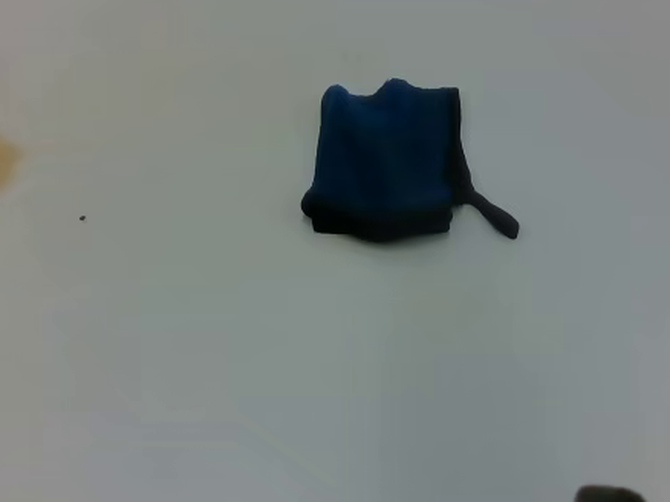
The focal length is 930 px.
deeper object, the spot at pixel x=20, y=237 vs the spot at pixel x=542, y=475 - the spot at pixel x=20, y=237
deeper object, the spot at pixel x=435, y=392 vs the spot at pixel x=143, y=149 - the spot at pixel x=143, y=149
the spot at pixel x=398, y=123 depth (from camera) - 0.621 meters
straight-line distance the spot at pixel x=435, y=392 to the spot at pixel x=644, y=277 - 0.150 meters
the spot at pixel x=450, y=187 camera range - 0.592 meters
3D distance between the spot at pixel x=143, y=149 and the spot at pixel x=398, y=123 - 0.171 meters
